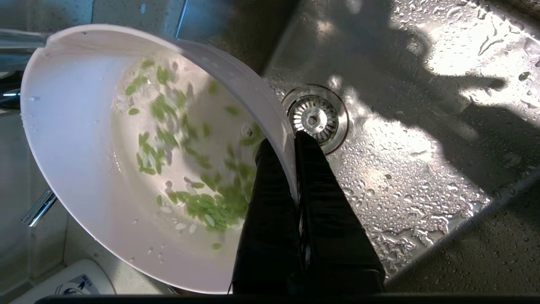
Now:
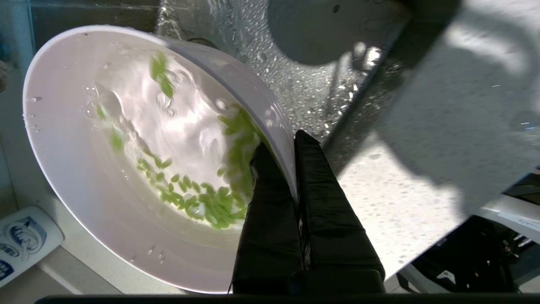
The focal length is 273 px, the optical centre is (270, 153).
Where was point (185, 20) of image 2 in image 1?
[305, 62]
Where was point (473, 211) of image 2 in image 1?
out of view
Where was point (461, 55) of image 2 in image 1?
out of view
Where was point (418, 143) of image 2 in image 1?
out of view
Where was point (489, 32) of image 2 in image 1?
out of view
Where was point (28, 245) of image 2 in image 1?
out of view
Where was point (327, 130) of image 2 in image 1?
[468, 210]
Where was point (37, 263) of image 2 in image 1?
out of view
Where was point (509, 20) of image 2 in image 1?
out of view
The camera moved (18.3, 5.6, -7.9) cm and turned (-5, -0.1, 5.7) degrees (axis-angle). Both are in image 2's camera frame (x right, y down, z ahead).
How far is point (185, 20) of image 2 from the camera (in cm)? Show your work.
Same point in image 1: (305, 62)
Lens distortion: small
Corrected for the turn = (305, 62) rotated by (5, 0.1, -5.7) degrees = (296, 31)
Parallax in x = 296 - 185 = 111 px
Pixels from centre = 296 - 270 = 26 px
Depth = (focal length · move right - pixels from centre · move ahead) / parallax = (273 · 18.3 - 26 · (-7.9)) / 111 = (4995.9 - (-205.4)) / 111 = 5201.3 / 111 = 46.9 cm
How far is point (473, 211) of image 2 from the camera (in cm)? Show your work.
Same point in image 1: out of view, so can't triangulate
Depth by eye ≈ 20.3 cm
